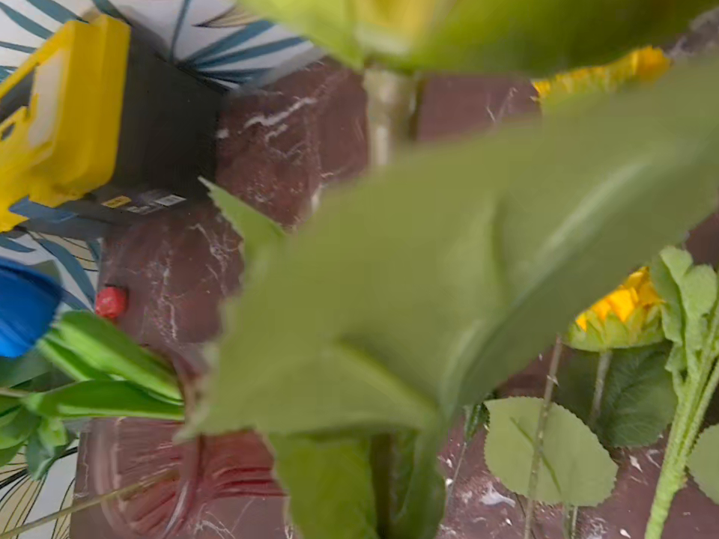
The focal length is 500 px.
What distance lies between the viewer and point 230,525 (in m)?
0.530

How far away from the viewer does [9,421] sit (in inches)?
14.08

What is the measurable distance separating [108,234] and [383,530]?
80.8 centimetres

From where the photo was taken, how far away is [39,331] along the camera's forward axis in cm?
21.4

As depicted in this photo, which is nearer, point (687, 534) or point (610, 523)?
point (687, 534)

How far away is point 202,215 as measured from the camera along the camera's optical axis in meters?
0.652

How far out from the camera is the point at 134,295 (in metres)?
0.725

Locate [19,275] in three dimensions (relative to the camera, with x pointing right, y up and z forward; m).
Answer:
(-0.138, -0.002, 0.211)

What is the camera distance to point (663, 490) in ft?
0.900

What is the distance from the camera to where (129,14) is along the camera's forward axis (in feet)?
1.875

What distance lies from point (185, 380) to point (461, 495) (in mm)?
231

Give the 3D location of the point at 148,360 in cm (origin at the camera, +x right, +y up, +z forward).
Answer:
(-10.4, -4.2, 25.5)

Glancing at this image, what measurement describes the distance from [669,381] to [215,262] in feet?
1.605

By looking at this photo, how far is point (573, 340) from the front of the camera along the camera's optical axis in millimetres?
302

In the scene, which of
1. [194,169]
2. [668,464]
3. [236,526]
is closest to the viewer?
[668,464]

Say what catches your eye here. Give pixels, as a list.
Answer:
- broad leaf [448,266]

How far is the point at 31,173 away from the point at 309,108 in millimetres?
301

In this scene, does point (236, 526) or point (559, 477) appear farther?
point (236, 526)
